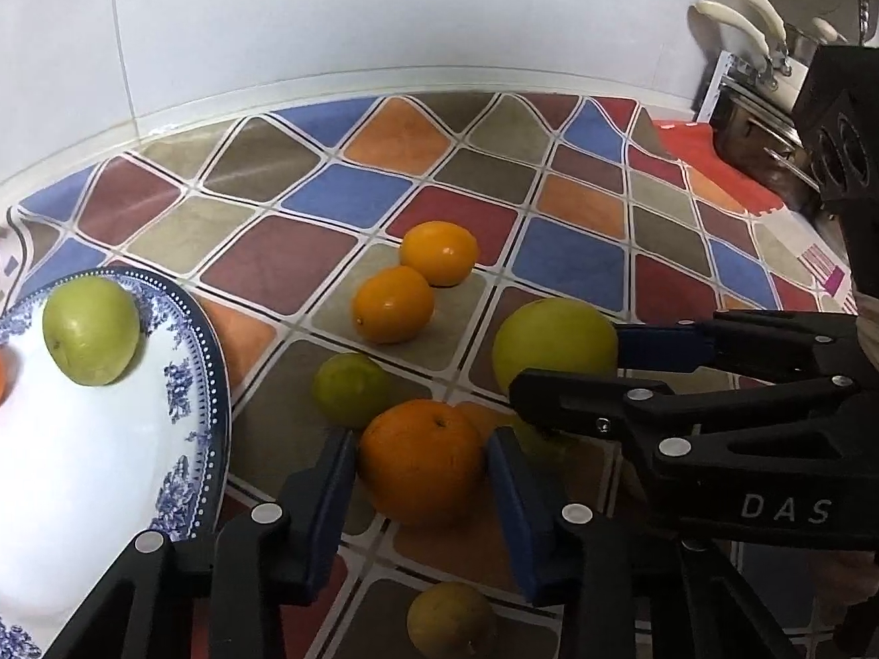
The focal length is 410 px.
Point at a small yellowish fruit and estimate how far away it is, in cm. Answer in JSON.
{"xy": [450, 622], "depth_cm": 9.1}
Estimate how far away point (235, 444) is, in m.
0.142
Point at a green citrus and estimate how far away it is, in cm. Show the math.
Pixel: (352, 389)
Edges: (322, 412), (379, 365)
Apparent size = sqrt((379 - 322)^2 + (412 - 365)^2) = 74 px
Real size ≈ 2.7 cm
Distance = focal length * real size / apparent size = 410 * 2.7 / 74 = 15.0 cm
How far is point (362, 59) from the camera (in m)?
0.273
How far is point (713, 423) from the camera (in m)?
0.076
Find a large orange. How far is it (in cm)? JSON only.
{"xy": [421, 461], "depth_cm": 10.9}
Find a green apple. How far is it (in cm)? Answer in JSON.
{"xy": [91, 330], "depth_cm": 12.5}
